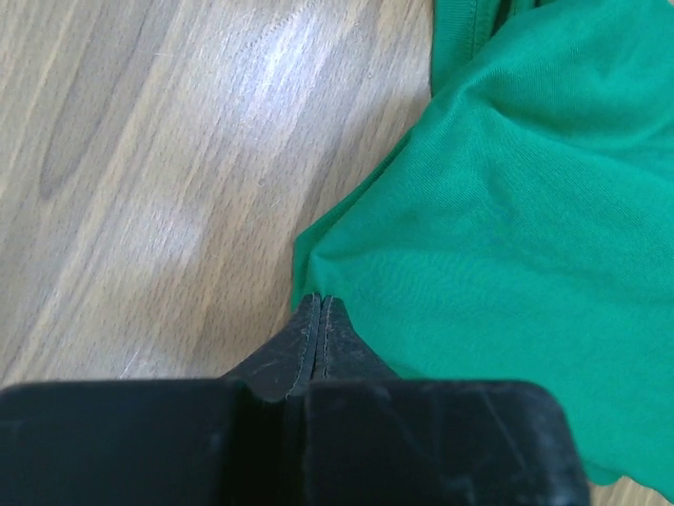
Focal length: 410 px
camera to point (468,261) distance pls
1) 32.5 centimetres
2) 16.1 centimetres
2) 16.1 centimetres
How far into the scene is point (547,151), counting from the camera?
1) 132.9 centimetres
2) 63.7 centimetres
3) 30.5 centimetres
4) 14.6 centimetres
4) 14.6 centimetres
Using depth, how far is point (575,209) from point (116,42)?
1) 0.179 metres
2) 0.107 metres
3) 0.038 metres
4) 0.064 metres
1) 0.179 metres
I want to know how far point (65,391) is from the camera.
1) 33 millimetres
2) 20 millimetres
1) 33 millimetres
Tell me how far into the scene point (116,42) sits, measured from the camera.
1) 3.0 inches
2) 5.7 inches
2) 5.7 inches
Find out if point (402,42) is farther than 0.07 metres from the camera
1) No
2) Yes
2) Yes
